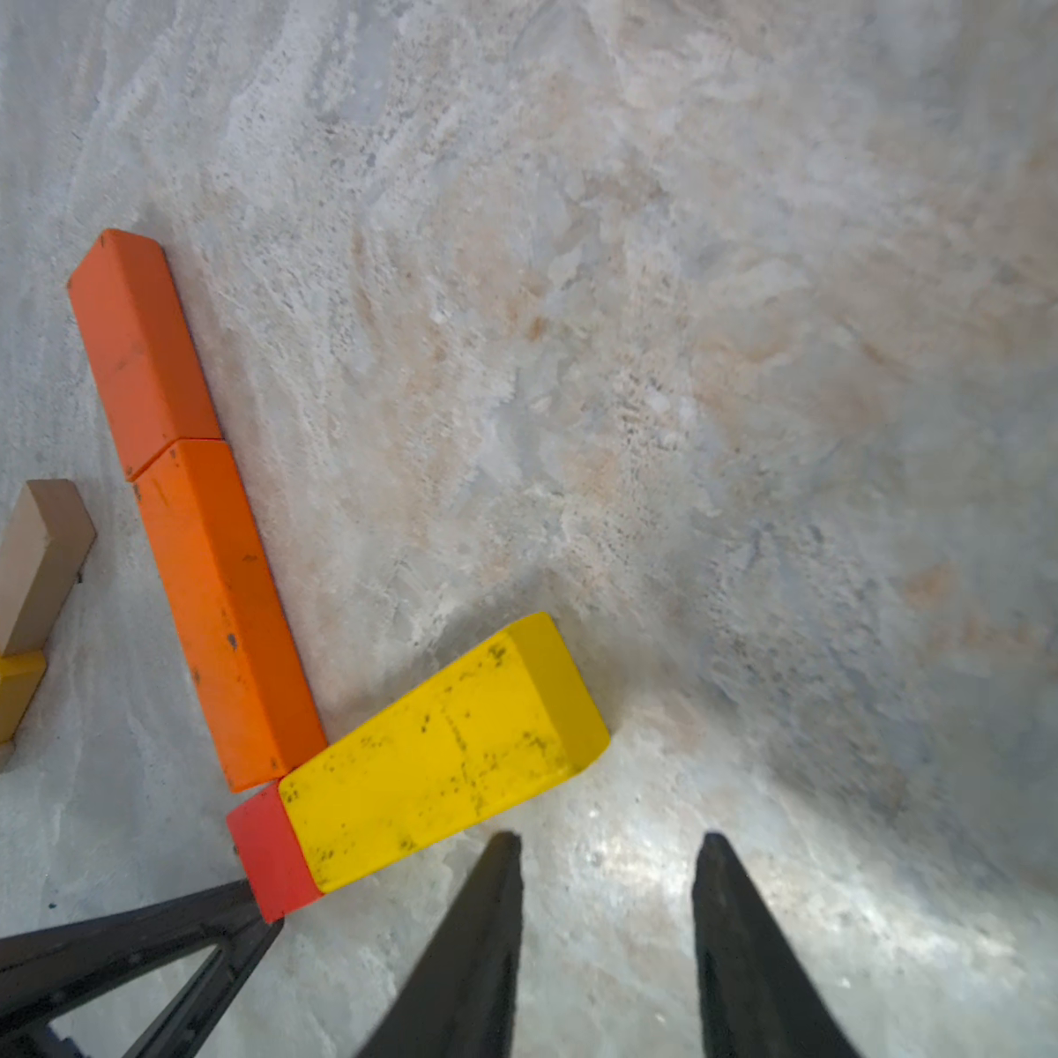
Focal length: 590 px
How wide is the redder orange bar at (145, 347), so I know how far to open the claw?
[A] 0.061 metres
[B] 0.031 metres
B
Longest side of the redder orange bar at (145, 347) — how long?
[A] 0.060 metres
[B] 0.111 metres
A
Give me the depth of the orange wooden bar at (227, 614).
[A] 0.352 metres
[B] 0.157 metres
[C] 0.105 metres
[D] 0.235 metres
B
